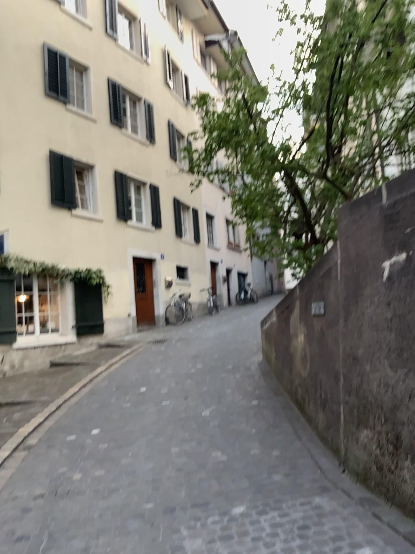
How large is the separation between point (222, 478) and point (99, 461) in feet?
4.28

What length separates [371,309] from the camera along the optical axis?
335 cm

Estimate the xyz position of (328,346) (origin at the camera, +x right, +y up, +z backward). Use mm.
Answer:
(1054, -621, -4070)

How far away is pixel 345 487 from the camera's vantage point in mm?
3381

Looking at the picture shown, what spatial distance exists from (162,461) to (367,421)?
190cm

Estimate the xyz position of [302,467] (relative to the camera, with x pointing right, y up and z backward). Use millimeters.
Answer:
(770, -1567, -3793)

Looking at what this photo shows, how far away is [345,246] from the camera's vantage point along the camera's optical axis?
374 centimetres

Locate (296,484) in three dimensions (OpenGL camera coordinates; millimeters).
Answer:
(660, -1573, -3492)

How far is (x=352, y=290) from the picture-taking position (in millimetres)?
3635

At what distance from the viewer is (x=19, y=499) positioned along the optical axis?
146 inches

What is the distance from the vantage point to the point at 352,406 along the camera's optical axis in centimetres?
354

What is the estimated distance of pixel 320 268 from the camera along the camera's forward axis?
4.51 meters

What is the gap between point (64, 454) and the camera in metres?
4.65

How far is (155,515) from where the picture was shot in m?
3.22

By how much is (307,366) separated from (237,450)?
1.12 meters
